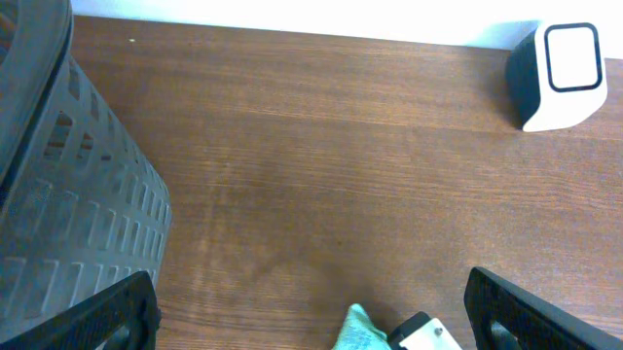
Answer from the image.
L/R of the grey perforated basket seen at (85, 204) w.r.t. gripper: left
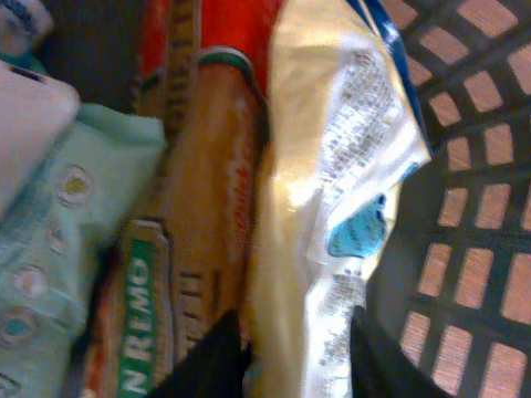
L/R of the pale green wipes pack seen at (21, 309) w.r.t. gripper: left
